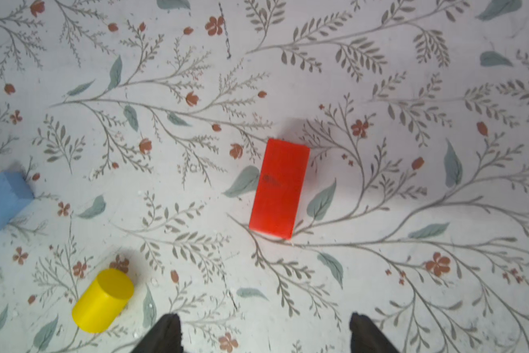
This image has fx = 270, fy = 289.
[request] Were the yellow cylinder at [100, 304] dragged directly away from the gripper, would it drift left or right in this view?
[reply] Left.
[request] Would turning the camera left reduce the error in centring the yellow cylinder at [100, 304]?
[reply] Yes.
